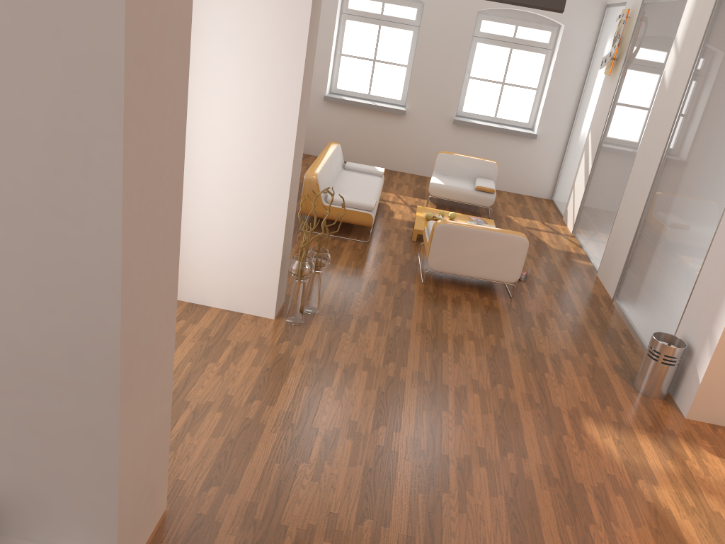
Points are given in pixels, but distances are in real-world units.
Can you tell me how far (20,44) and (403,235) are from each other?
5808 millimetres

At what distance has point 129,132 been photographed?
1.89 meters

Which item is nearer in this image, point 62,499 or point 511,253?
point 62,499

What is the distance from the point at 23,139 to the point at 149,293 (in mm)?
665

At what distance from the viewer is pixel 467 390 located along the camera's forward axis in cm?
446

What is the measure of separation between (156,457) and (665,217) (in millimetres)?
4843

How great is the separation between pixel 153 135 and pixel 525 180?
890 cm

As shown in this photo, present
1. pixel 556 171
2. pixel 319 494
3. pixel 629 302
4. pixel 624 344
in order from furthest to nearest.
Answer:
pixel 556 171 → pixel 629 302 → pixel 624 344 → pixel 319 494

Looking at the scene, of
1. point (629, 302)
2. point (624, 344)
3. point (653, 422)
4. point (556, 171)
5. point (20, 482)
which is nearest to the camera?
point (20, 482)

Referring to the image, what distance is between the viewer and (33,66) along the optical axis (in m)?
1.81

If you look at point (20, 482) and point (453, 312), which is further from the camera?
point (453, 312)

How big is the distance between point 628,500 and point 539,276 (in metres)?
3.49

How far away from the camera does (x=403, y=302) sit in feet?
18.6

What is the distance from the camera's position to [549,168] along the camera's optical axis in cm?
1014

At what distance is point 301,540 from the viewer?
9.78 feet

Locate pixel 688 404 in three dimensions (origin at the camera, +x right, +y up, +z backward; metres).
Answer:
(2.38, -0.97, -4.58)

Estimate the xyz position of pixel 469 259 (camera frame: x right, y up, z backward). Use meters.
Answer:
(1.01, 0.12, -5.98)

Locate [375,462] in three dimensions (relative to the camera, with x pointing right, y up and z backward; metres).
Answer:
(0.07, -1.09, -3.58)

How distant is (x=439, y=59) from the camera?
9735 mm

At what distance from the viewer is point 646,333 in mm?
5589

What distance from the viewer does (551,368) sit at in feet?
16.3

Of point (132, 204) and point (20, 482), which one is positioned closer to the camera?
point (132, 204)

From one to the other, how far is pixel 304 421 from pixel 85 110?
2465 mm
